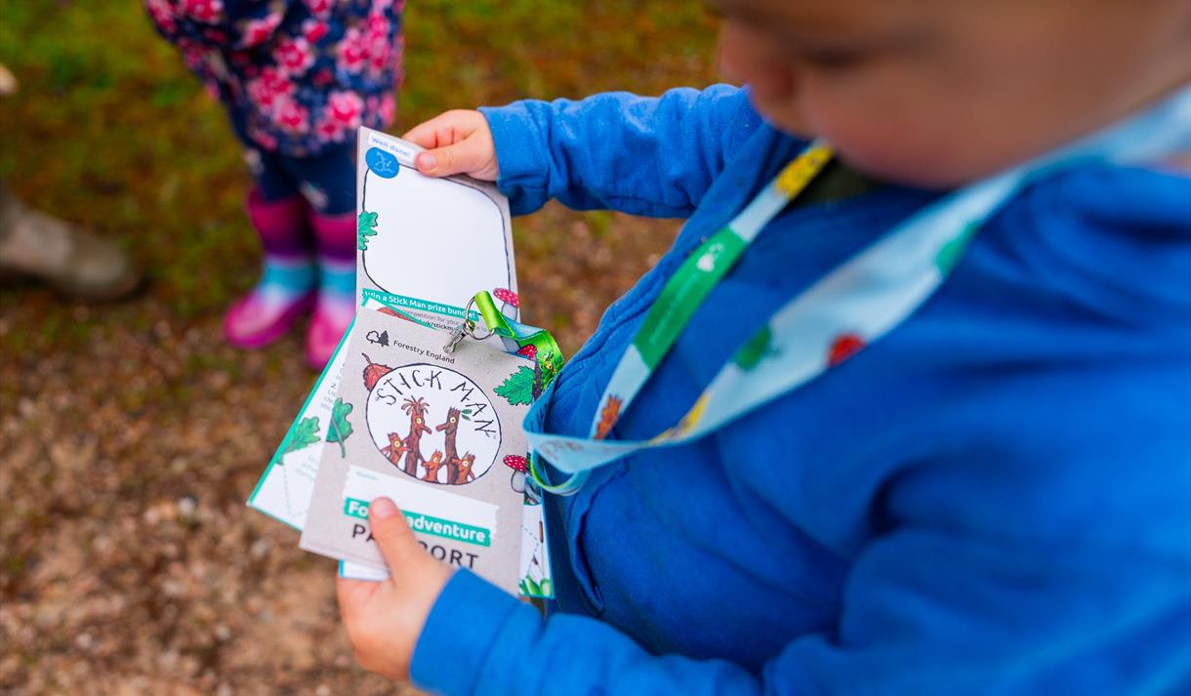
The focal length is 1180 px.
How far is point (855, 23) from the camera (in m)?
0.430
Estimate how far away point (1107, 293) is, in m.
0.469
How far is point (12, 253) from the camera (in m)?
1.265
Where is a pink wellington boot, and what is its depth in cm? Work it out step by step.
Pixel: (275, 274)
Endpoints: (260, 347), (293, 195)
Span in the image = √((293 − 260)² + (347 − 195)²) = 156 px
Real span ≈ 17.0 cm
Depth = focal length × real span / span in the image = 1180 × 17.0 / 156 = 128.6 cm
